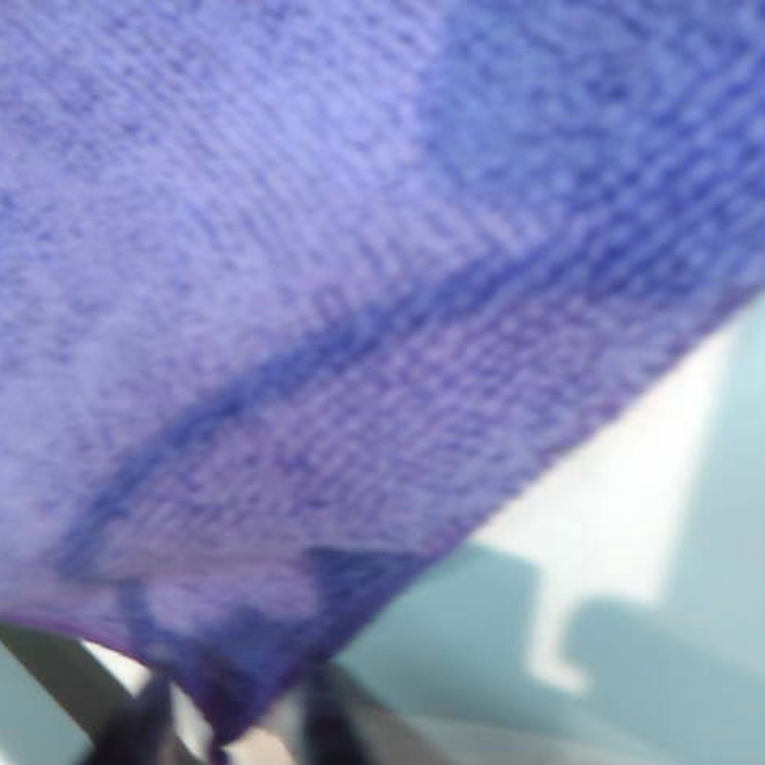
To line the tool tip up with the cloth near (217, 302), do you move up or down in the image?
up
